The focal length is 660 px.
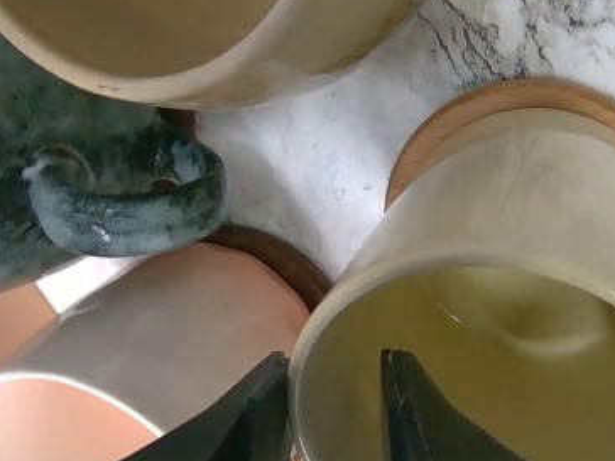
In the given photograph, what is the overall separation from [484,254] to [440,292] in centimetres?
9.2

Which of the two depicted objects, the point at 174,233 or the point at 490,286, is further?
the point at 490,286

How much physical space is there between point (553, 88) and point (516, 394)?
0.281ft

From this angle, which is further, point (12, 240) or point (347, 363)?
point (12, 240)

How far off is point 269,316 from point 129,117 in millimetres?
74

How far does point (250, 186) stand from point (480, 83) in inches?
3.50

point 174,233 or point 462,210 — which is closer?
point 462,210

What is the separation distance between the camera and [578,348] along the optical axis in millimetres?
182

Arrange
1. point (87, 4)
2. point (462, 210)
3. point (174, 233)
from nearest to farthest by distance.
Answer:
point (462, 210) → point (87, 4) → point (174, 233)

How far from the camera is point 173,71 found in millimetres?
130

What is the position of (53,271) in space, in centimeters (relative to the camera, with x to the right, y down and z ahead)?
(-7.5, 1.2, 20.4)

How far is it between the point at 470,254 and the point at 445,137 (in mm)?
93

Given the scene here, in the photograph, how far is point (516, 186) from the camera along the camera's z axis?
13.1 cm

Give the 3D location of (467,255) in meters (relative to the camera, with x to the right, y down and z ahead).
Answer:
(0.027, 0.004, 0.108)

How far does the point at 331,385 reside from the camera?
145mm

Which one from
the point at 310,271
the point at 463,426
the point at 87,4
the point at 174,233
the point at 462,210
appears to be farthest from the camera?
the point at 310,271

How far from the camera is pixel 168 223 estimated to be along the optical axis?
166 millimetres

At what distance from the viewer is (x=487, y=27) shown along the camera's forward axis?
0.618 ft

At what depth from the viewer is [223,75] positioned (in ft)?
0.393

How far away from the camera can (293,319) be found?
228 millimetres

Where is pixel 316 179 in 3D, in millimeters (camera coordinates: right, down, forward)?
(4, -17, 229)

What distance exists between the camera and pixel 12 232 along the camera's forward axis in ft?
0.568

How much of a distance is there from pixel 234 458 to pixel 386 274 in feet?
0.142
